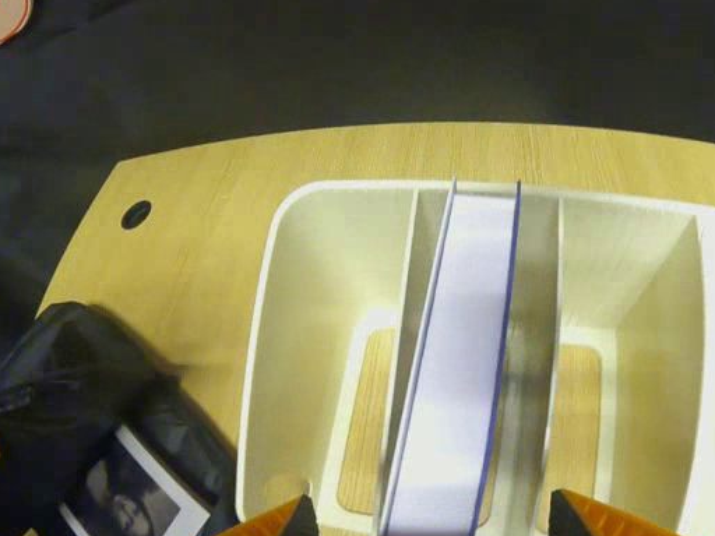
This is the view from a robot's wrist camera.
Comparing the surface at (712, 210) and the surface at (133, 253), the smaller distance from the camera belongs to the surface at (712, 210).
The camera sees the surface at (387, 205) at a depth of 26.6 centimeters.
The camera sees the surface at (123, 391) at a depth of 36.5 centimeters.
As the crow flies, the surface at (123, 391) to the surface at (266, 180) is 33.9 centimeters.
